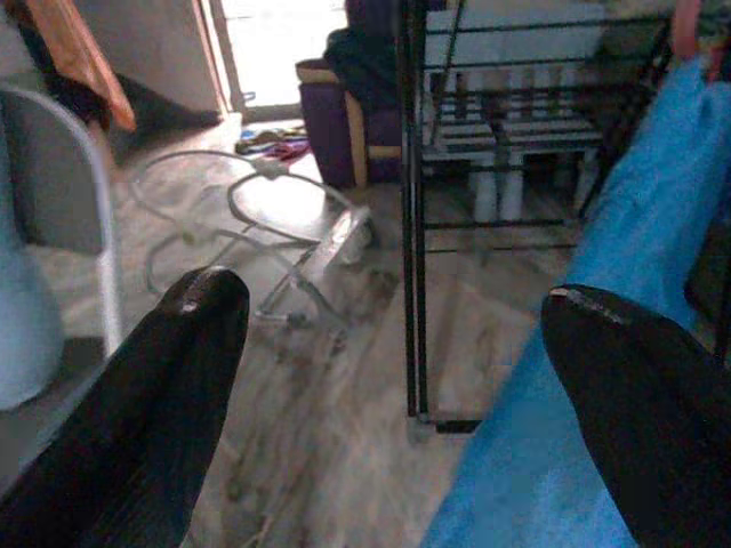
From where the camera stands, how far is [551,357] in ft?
0.33

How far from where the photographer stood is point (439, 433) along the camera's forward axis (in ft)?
2.98

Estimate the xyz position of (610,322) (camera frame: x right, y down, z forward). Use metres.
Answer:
(0.042, 0.009, 0.079)

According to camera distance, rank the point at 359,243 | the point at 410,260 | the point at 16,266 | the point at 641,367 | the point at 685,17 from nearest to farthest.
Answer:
the point at 641,367 < the point at 685,17 < the point at 16,266 < the point at 410,260 < the point at 359,243

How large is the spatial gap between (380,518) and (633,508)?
0.81 meters

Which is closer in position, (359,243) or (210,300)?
(210,300)

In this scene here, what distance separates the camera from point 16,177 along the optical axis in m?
0.51

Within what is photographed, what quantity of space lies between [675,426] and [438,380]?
38.38 inches

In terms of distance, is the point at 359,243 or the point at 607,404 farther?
the point at 359,243

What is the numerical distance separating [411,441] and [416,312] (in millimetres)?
270

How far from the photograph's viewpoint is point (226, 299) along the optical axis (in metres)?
0.09

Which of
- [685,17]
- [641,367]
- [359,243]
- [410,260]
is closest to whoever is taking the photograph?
[641,367]

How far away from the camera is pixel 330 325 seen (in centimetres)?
116.6

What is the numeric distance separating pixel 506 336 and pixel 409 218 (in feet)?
1.56

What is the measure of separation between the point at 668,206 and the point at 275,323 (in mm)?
1047

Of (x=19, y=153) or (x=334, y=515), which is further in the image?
(x=334, y=515)

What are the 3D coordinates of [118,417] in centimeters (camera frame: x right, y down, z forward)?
(-3.1, 1.8, 5.7)

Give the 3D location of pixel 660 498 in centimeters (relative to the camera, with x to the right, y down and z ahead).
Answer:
(4.2, 3.3, 6.7)

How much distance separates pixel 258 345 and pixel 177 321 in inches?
43.06

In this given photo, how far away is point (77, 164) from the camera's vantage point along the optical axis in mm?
501

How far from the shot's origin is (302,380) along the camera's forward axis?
3.385 ft

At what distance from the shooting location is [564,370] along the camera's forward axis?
9.5 cm

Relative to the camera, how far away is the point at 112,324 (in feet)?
1.72
